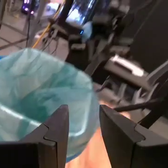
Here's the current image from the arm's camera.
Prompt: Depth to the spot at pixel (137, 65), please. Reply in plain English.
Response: Measured from the camera, the spot at pixel (137, 65) is 55.0 inches away.

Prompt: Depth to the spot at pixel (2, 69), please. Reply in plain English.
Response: Measured from the camera, the spot at pixel (2, 69) is 10.6 inches away.

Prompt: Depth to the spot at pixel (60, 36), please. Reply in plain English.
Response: Measured from the camera, the spot at pixel (60, 36) is 41.4 inches away.

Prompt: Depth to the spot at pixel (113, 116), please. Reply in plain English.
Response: Measured from the camera, the spot at pixel (113, 116) is 3.4 inches away.

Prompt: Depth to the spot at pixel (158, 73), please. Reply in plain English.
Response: Measured from the camera, the spot at pixel (158, 73) is 65.1 inches away.

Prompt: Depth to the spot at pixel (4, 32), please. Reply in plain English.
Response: Measured from the camera, the spot at pixel (4, 32) is 116.2 inches away.

